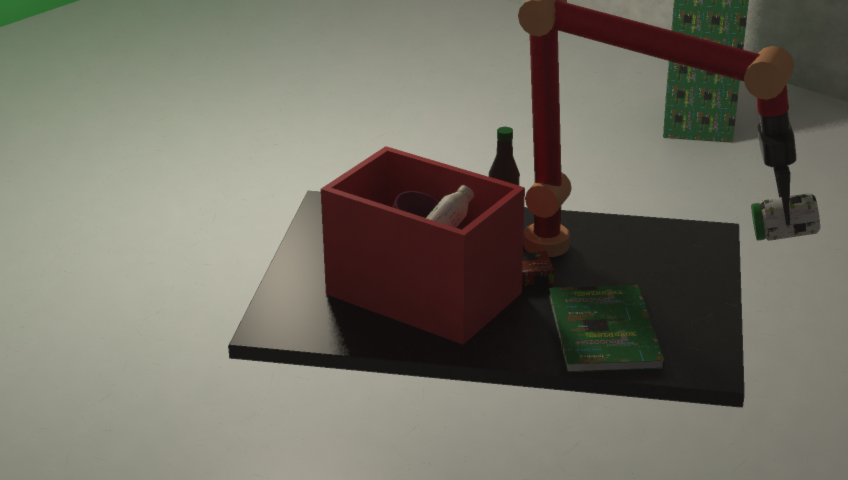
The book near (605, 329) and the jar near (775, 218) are 35 cm apart.
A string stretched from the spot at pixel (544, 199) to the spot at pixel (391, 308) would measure 37 cm.
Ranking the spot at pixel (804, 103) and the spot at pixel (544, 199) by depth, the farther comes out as the spot at pixel (804, 103).
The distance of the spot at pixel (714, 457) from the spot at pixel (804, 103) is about 197 cm.
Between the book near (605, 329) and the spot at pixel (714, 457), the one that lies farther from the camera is the spot at pixel (714, 457).
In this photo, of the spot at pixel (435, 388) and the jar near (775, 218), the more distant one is the spot at pixel (435, 388).
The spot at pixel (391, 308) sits 255 cm from the camera.
